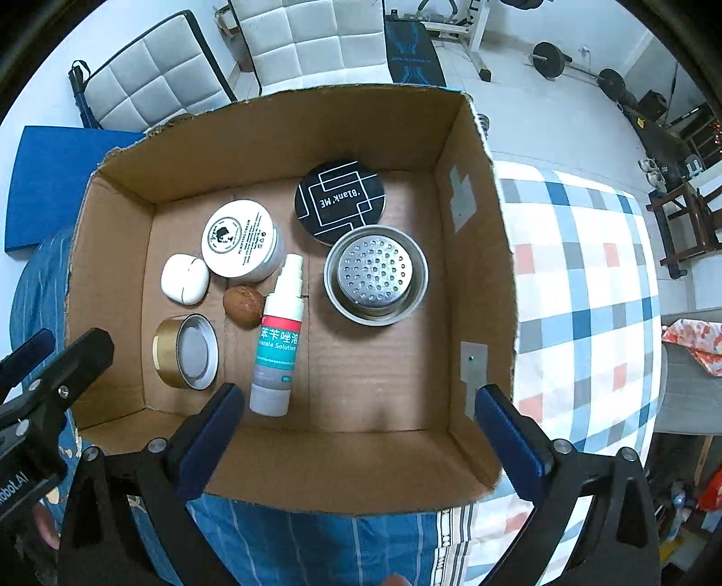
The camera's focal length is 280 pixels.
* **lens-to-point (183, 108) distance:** 52.7 centimetres
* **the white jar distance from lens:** 23.4 centimetres
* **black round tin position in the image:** (341, 201)
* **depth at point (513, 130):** 98.3 centimetres
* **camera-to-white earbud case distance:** 24.7 centimetres
